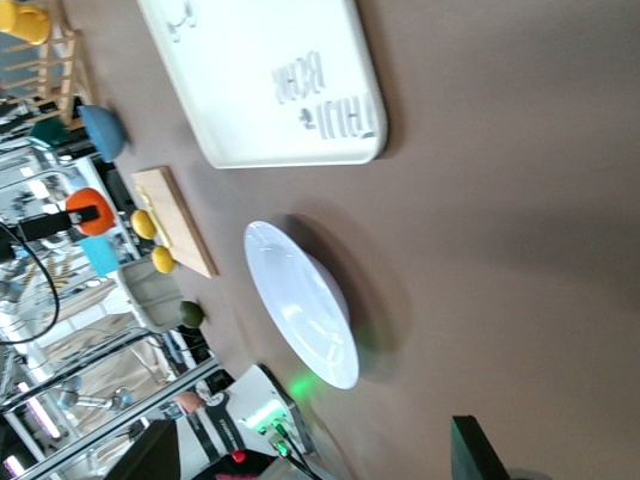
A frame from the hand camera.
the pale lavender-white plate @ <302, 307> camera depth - 23.5 inches
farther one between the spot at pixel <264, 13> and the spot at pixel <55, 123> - the spot at pixel <55, 123>
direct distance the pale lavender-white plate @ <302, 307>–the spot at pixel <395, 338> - 7.0 inches
